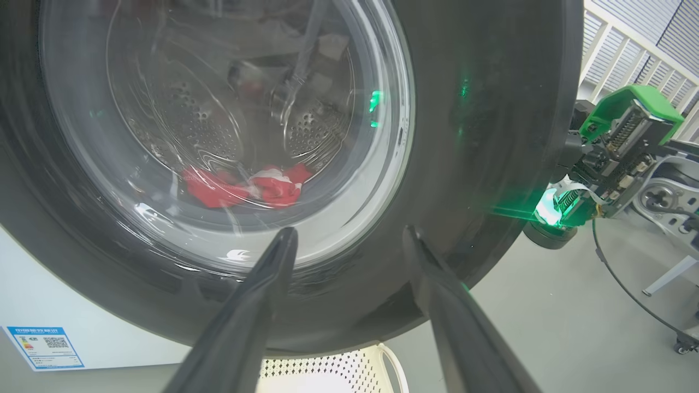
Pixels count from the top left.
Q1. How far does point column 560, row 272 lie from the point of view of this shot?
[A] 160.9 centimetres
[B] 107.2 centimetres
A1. B

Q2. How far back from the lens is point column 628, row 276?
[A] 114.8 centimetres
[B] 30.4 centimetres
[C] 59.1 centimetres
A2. A

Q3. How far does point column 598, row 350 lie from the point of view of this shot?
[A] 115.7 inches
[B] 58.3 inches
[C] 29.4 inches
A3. C

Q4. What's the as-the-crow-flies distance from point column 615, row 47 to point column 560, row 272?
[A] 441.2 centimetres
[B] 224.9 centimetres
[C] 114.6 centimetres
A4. C

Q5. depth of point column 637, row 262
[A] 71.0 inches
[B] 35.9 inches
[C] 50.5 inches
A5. C

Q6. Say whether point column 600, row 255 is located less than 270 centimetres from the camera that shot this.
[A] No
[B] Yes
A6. B

